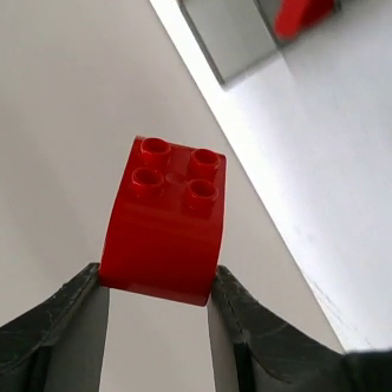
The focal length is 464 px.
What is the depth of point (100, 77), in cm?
54.3
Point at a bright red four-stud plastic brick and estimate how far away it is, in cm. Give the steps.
Position in the image: (162, 230)
Opposite edges: (112, 208), (222, 231)
Size in pixels = sqrt((222 - 112)^2 + (231 - 208)^2) = 112 px
Physical size ≈ 3.1 cm
Depth = focal length * physical size / size in pixels = 464 * 3.1 / 112 = 12.8 cm
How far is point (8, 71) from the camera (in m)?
0.516
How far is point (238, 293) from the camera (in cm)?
11.4
